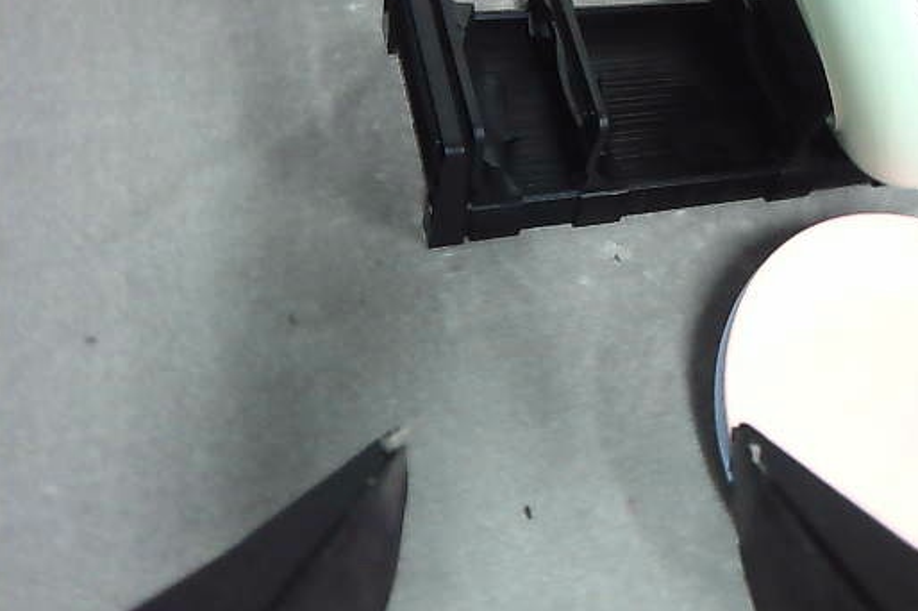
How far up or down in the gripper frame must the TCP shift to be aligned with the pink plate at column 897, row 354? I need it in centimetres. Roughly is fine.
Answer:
Down: 11 cm
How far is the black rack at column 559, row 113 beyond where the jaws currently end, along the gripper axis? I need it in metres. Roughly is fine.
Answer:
~0.29 m
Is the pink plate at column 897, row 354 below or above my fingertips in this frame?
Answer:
Above
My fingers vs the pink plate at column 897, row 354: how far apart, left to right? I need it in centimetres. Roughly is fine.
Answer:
Right: 15 cm
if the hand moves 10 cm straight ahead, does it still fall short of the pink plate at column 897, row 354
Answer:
Yes
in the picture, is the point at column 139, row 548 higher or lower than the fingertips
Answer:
Lower
